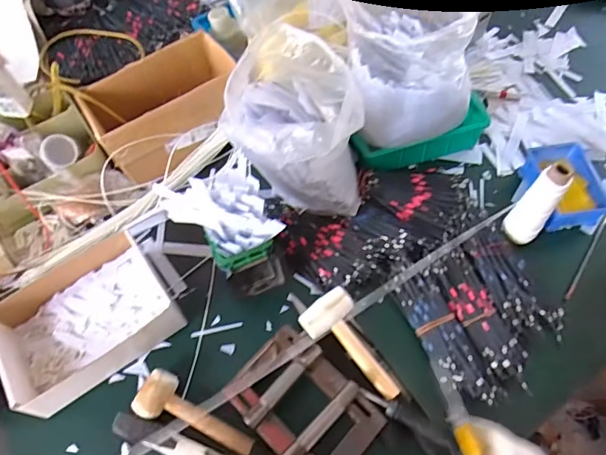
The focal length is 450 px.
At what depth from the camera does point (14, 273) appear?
2.554ft

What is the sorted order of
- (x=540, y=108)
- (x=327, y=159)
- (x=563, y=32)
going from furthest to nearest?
(x=563, y=32)
(x=540, y=108)
(x=327, y=159)

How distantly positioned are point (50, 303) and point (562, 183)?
79.8 cm

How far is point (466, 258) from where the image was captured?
0.723 meters

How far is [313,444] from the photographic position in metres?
0.585

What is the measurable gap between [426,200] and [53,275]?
65.1 cm

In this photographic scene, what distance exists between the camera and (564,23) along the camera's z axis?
41.22 inches

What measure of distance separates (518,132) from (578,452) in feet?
2.828

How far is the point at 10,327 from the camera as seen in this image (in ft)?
2.359

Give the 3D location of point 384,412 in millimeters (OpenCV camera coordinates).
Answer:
(111, 252, 614)

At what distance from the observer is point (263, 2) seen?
2.614 ft

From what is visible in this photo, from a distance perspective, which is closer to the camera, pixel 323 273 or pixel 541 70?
pixel 323 273

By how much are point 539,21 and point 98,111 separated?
3.285 feet

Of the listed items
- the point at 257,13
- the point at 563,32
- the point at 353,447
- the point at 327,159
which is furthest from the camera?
the point at 563,32

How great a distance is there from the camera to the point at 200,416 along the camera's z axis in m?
0.630

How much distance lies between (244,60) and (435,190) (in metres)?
0.401

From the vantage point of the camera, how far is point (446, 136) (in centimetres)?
83.5

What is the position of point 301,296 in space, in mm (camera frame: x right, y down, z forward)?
(-3, 113, 741)

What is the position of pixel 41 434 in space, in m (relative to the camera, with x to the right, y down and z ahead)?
(-0.379, 0.300, 0.651)

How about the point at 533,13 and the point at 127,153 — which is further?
the point at 533,13

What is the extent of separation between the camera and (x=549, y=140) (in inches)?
34.00

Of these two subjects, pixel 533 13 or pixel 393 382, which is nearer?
pixel 393 382

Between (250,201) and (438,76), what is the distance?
1.057 feet
